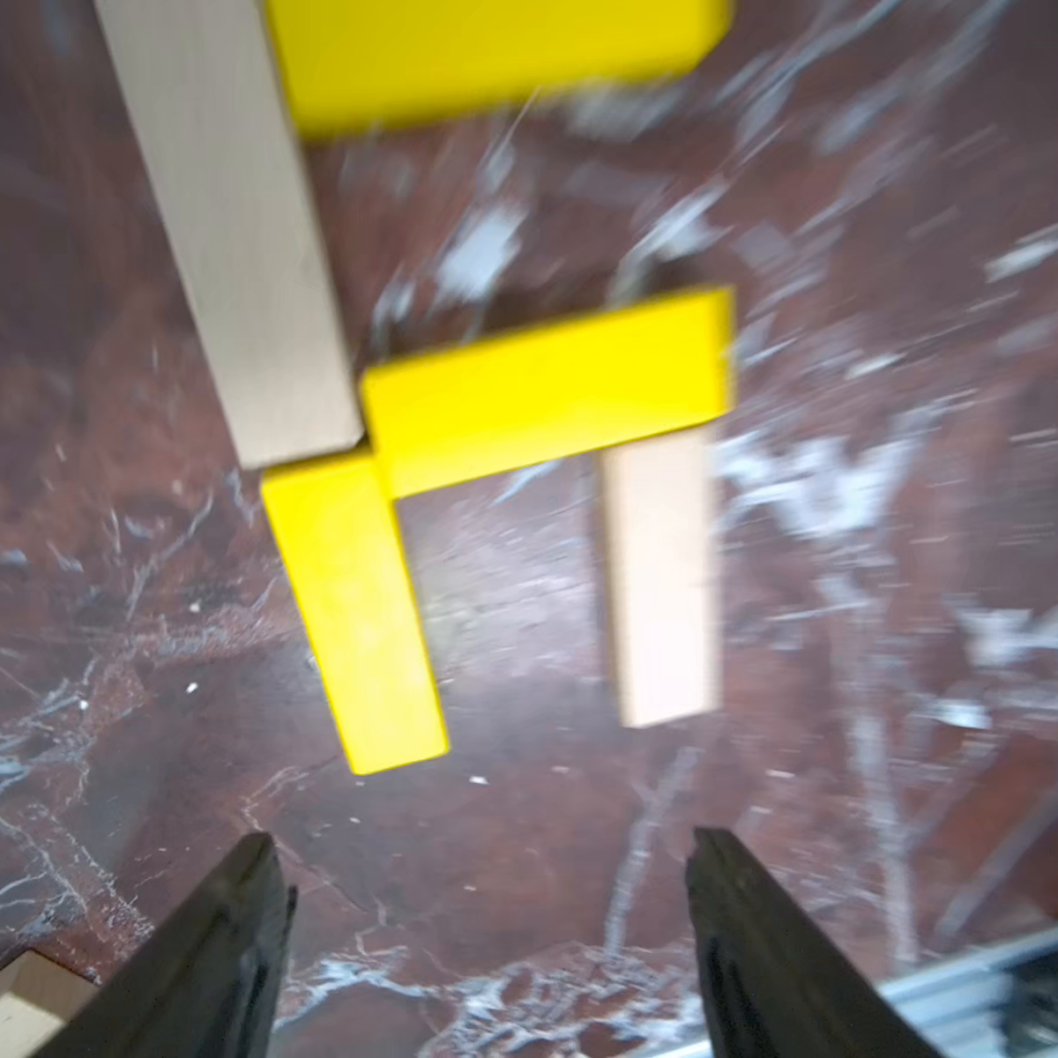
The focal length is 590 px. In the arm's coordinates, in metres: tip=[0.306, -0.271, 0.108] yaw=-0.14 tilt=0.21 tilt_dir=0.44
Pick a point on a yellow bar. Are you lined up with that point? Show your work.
Yellow bar: at (376, 60)
Spot straight below the gripper: (433, 592)
Error right in the image ≈ -0.009 m
Error up in the image ≈ 0.122 m
Image right, in the arm's axes = (cos(yaw), sin(yaw)) = (cos(-0.14), sin(-0.14)) = (0.990, -0.140)
Image up, in the arm's axes = (-sin(yaw), cos(yaw)) = (0.140, 0.990)
Move = error right × image right + error up × image up = -0.009 × (0.990, -0.140) + 0.122 × (0.140, 0.990) = (0.008, 0.122) m
Goal = tip + move = (0.306, -0.271) + (0.008, 0.122) = (0.314, -0.149) m
Distance to move = √(0.008² + 0.122²) = 0.122 m
Lined up (within 0.02 m)? 0.122 ≥ 0.02, so no
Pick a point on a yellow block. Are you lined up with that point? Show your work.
Yellow block: at (328, 509)
Spot straight below the gripper: (433, 592)
Error right in the image ≈ -0.027 m
Error up in the image ≈ 0.032 m
Image right, in the arm's axes = (cos(yaw), sin(yaw)) = (cos(-0.14), sin(-0.14)) = (0.990, -0.140)
Image up, in the arm's axes = (-sin(yaw), cos(yaw)) = (0.140, 0.990)
Move = error right × image right + error up × image up = -0.027 × (0.990, -0.140) + 0.032 × (0.140, 0.990) = (-0.022, 0.035) m
Goal = tip + move = (0.306, -0.271) + (-0.022, 0.035) = (0.284, -0.236) m
Distance to move = √((-0.022)² + 0.035²) = 0.041 m
Lined up (within 0.02 m)? 0.041 ≥ 0.02, so no
